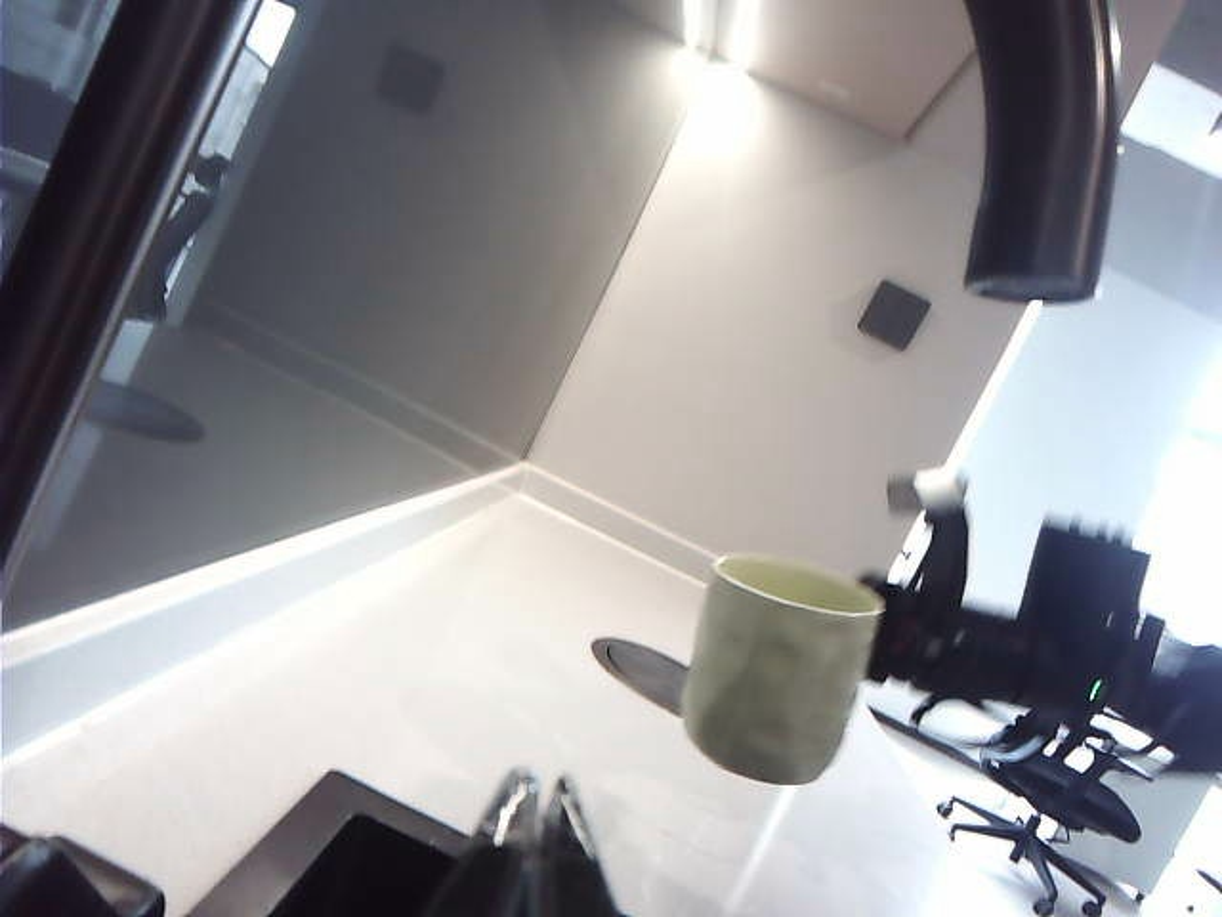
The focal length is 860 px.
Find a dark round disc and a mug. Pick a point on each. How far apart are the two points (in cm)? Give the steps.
Dark round disc: pixel (640, 667), depth ≈ 84.8 cm
Mug: pixel (774, 667), depth ≈ 40.7 cm
Difference across the image ≈ 11.9 cm
Depth difference = 84.8 - 40.7 = 44.1 cm
Total distance = √(difference across the image² + depth difference²) = √(11.9² + 44.1²) = 45.7 cm
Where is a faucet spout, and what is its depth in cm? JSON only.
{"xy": [1041, 170], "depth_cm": 15.5}
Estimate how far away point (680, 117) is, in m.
1.317
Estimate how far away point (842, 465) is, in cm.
133.6
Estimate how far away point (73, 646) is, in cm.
37.9
